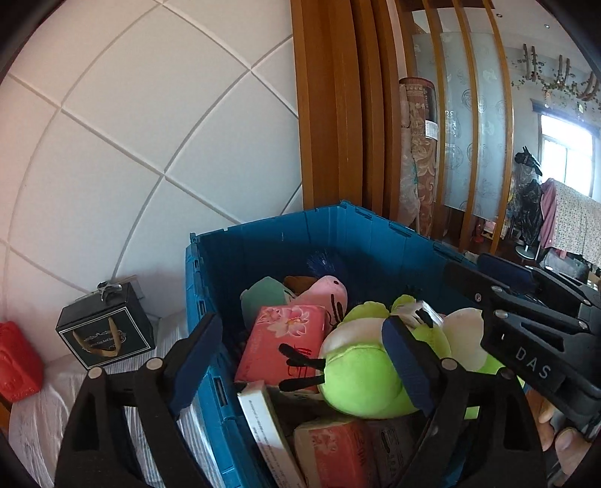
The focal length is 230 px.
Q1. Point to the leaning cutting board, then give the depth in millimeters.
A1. I can't tell, because I don't see any leaning cutting board.

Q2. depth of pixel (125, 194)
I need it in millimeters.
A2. about 479 mm

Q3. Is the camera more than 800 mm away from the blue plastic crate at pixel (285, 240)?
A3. nope

